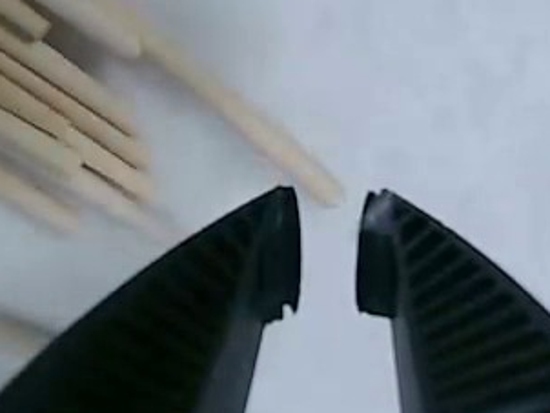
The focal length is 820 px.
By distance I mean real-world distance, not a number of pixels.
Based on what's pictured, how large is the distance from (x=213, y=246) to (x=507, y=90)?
0.083 m

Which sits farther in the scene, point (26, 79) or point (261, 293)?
point (26, 79)

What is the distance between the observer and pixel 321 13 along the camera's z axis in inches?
6.62

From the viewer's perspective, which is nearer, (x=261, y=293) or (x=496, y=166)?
(x=261, y=293)

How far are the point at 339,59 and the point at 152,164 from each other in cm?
4.5

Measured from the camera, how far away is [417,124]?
0.175 metres

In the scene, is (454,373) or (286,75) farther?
(286,75)

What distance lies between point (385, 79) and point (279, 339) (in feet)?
0.204

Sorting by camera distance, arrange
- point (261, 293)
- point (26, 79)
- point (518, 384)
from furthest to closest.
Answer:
1. point (26, 79)
2. point (261, 293)
3. point (518, 384)

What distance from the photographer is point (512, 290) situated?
109mm

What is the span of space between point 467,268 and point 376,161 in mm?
66

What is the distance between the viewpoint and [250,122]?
0.172 m

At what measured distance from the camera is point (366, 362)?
190 millimetres

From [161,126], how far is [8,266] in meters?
0.043

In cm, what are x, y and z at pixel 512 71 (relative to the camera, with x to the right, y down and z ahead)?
(5.1, -2.9, 17.2)

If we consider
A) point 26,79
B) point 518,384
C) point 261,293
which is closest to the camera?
point 518,384

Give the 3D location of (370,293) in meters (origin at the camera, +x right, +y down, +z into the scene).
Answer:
(0.015, 0.013, 0.128)

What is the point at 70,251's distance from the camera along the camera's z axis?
0.180 metres

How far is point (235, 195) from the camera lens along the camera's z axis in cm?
17.8

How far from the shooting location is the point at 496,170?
178 mm

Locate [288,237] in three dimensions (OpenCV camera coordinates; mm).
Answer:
(2, 5, 133)

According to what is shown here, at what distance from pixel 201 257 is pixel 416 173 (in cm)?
7.2

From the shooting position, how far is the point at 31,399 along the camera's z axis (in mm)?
94
